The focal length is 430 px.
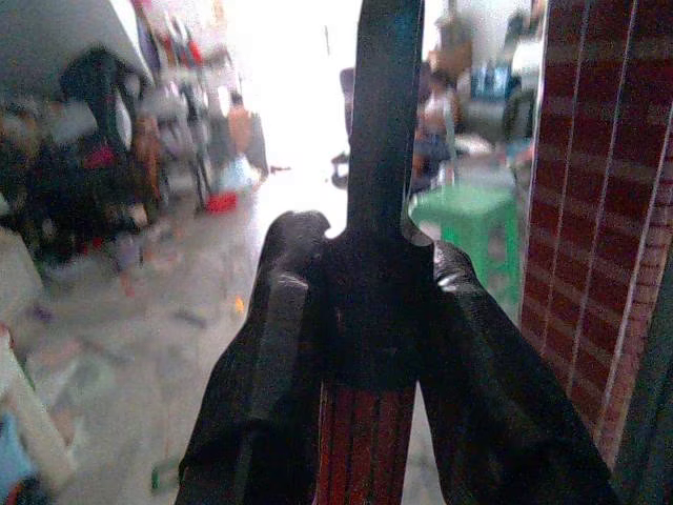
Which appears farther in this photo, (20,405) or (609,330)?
(20,405)

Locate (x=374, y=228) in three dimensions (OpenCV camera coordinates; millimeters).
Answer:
(6, -4, 77)

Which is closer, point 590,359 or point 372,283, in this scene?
point 372,283

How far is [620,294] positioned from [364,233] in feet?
1.43

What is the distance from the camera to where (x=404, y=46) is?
0.07 m

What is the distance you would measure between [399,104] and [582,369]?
51.9cm

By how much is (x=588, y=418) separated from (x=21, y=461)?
119.6 cm

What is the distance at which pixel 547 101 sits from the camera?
19.10 inches

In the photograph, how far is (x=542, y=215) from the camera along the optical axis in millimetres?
524

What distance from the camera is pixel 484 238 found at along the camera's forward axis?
1.17 metres

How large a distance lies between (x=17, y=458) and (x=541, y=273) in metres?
1.19

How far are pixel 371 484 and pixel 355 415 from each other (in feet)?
0.08

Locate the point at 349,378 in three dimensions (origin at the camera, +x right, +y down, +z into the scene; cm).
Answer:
(0.2, 2.6, 8.8)

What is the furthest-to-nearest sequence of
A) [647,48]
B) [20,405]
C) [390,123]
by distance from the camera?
[20,405] → [647,48] → [390,123]

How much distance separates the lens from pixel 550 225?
0.51 m

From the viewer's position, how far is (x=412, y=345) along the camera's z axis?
0.277ft

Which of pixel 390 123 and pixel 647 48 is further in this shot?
pixel 647 48

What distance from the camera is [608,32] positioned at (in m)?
0.39

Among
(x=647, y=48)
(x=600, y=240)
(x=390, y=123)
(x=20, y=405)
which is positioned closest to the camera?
(x=390, y=123)

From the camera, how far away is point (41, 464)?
99.2 centimetres

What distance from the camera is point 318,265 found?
82mm

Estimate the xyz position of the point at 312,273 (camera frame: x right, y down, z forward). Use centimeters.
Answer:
(-0.5, 0.4, 8.2)

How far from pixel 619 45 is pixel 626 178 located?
0.12 metres
